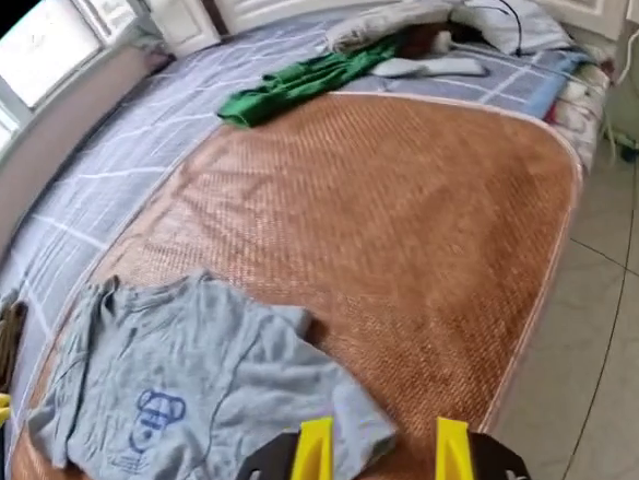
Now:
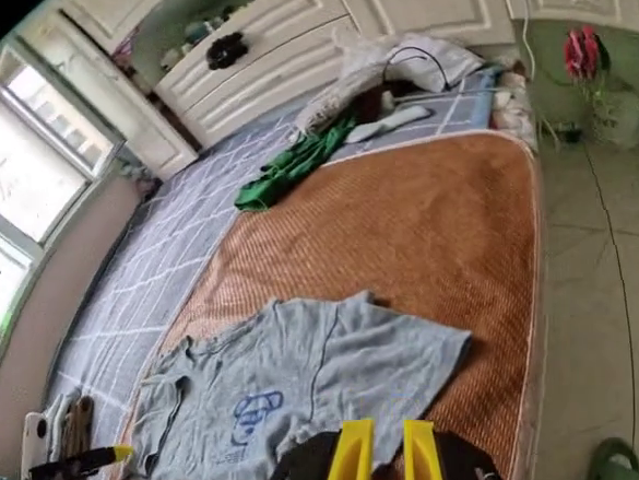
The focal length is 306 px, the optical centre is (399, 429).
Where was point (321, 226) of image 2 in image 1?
[293, 176]
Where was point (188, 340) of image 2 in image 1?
[115, 281]
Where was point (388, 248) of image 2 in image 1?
[354, 243]
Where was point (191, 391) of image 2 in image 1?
[103, 350]
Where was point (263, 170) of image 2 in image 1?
[265, 79]
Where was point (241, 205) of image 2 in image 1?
[224, 116]
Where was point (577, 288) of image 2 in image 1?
[566, 314]
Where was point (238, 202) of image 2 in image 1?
[221, 112]
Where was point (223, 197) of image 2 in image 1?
[218, 95]
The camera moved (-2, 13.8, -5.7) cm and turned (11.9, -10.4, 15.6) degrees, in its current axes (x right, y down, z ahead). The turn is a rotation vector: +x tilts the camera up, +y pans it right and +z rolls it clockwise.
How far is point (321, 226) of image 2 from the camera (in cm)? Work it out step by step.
Match in image 1: (293, 176)
Lens distortion: too large to triangulate
Estimated depth ~ 49.2 cm
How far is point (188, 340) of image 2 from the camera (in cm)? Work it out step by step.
Match in image 1: (115, 281)
Lens distortion: too large to triangulate
Estimated depth ~ 50.3 cm
